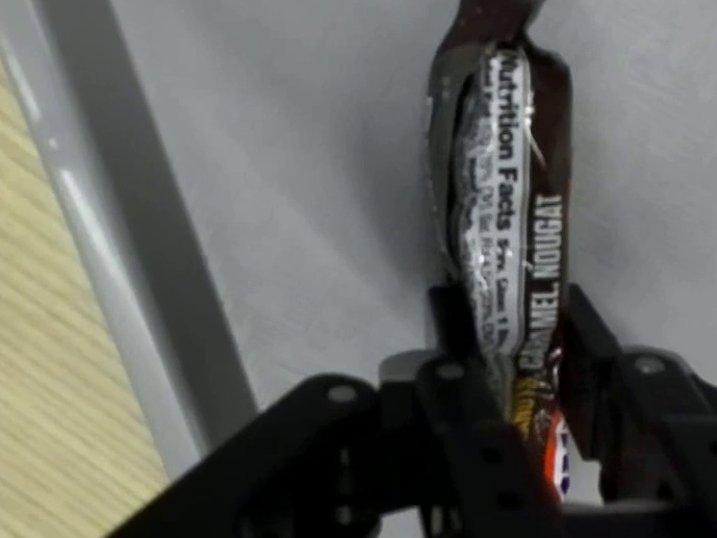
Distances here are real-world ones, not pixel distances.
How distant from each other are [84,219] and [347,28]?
0.067m

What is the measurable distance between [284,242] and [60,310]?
0.057 metres

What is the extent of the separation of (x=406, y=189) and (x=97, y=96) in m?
0.068

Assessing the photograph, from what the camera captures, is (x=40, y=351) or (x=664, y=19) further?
(x=40, y=351)

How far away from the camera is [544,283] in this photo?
0.141 m

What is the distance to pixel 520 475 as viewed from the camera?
9.2cm

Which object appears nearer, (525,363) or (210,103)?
(525,363)

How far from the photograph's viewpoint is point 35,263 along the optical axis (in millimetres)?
179

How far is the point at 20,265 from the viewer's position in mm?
179

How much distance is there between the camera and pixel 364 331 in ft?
0.584

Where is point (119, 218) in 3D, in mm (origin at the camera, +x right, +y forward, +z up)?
(-50, 158, 11)

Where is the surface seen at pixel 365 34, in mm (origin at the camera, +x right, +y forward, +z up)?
(2, 159, 49)

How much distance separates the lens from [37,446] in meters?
0.193

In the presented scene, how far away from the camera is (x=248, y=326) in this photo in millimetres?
179

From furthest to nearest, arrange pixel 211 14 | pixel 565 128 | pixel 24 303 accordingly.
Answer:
pixel 24 303
pixel 211 14
pixel 565 128

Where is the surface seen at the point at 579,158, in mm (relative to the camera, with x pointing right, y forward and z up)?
(48, 164, 24)

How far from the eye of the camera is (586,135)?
163 mm

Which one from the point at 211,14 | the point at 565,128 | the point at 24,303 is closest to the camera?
the point at 565,128

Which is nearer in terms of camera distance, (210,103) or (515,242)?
(515,242)

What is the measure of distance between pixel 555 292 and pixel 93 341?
0.110 meters

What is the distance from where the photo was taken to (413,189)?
0.168 m

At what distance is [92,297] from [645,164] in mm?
130

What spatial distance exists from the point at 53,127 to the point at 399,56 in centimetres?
7.2
